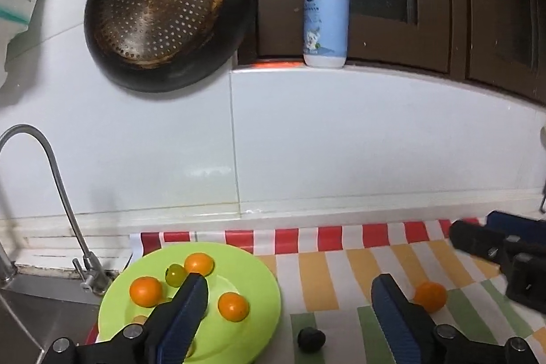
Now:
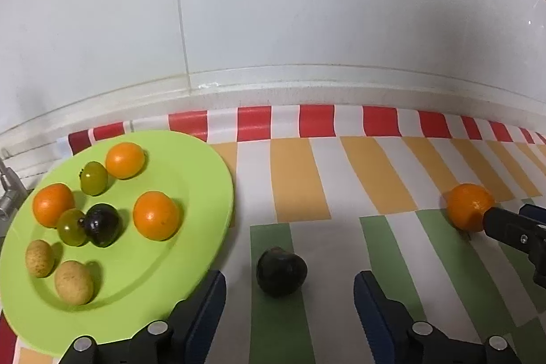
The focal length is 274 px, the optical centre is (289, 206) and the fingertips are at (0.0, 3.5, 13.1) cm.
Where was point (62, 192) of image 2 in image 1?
[155, 284]
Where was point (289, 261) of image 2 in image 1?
[316, 333]
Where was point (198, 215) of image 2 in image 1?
[258, 306]
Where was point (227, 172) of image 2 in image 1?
[272, 276]
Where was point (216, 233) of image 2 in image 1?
[273, 319]
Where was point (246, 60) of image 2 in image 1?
[282, 194]
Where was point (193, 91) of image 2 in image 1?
[243, 215]
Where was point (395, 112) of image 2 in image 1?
[386, 227]
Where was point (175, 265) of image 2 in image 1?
[248, 336]
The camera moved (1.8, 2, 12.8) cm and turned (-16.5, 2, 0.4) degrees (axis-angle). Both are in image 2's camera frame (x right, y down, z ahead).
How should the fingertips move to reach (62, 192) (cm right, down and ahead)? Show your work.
In image 1: (155, 284)
Lens distortion: too large to triangulate
Estimated depth ≈ 16.4 cm
Right of the camera ≈ -18.3 cm
Down from the camera ≈ -1.1 cm
From the fingertips = (right, down, depth) - fingertips = (-18.3, -1.1, 16.4) - (0.0, 3.5, 13.1) = (-18.3, -4.6, 3.3) cm
If I closed now, would that point be between the fingertips? no
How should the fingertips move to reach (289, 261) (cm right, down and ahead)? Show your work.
In image 1: (316, 333)
Lens distortion: too large to triangulate
Estimated depth ≈ 14.3 cm
Right of the camera = (x - centre x) × depth / focal length = (289 - 289) × 14.3 / 274 = 0.0 cm
Down from the camera = (y - centre y) × depth / focal length = (261 - 206) × 14.3 / 274 = 2.9 cm
From the fingertips = (right, down, depth) - fingertips = (0.0, 2.9, 14.3) - (0.0, 3.5, 13.1) = (0.0, -0.6, 1.2) cm
If I closed now, would that point be between the fingertips? maybe
